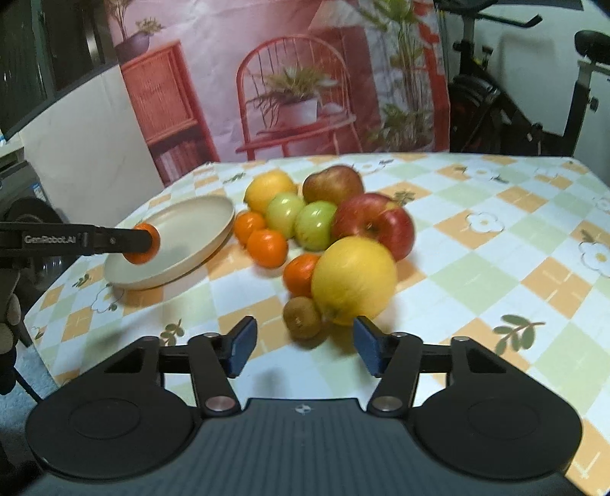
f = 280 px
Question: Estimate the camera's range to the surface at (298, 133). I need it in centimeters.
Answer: 94.1 cm

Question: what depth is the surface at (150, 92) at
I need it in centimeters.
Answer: 69.2 cm

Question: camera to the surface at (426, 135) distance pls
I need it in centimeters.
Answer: 110.2 cm

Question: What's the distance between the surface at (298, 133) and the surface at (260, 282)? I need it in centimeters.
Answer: 81.4 cm

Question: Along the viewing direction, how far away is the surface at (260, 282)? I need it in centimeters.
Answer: 25.7 cm

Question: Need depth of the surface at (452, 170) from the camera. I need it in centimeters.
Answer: 36.3 cm

